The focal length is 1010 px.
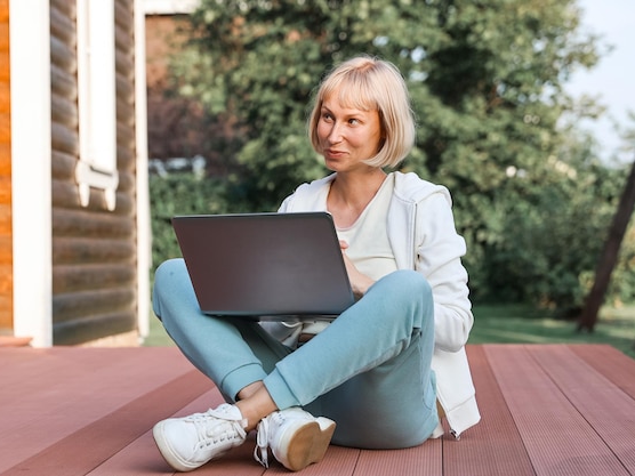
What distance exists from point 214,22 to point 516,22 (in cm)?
359

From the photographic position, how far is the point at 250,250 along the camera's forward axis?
79.2 inches

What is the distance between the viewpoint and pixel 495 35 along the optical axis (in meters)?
11.1

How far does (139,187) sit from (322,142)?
4759 mm

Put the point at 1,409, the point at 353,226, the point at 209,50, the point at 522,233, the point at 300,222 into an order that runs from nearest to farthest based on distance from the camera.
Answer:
1. the point at 300,222
2. the point at 353,226
3. the point at 1,409
4. the point at 522,233
5. the point at 209,50

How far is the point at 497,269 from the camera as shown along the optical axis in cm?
1115

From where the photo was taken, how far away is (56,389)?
339cm

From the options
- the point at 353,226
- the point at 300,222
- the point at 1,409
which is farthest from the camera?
the point at 1,409

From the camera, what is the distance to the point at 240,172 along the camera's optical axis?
13.5 m

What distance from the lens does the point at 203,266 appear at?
6.80 ft

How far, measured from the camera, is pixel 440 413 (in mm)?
2455

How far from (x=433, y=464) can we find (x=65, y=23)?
3.95 meters

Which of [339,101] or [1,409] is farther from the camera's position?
[1,409]

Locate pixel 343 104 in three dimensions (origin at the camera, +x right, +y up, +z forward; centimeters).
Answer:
(6, 30, 226)

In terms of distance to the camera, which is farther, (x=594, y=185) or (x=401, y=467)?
(x=594, y=185)

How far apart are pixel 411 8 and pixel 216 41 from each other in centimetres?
251

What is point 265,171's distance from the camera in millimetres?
11504

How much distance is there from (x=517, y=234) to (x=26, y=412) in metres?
8.07

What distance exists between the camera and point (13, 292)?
4946 millimetres

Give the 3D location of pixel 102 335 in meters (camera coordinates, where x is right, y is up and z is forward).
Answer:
(-1.28, -0.58, 6.04)

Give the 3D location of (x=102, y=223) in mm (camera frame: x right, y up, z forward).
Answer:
(-1284, 89, 6043)

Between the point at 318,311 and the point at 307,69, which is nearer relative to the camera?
the point at 318,311

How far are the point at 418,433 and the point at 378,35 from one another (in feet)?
29.9
